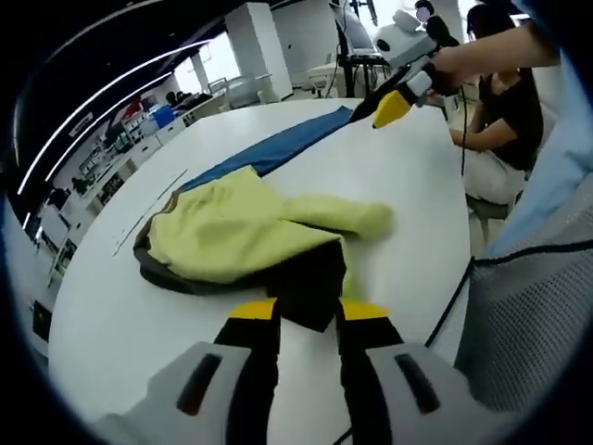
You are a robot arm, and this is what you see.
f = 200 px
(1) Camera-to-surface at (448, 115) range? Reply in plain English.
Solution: It's 991 millimeters away.
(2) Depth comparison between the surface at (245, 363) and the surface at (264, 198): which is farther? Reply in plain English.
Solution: The surface at (264, 198) is farther.
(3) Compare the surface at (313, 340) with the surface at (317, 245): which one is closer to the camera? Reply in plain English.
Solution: It's the surface at (313, 340).
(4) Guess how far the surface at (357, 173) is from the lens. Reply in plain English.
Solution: Depth: 257 millimeters.
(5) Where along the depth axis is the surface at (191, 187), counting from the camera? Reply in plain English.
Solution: Maybe 335 millimeters.
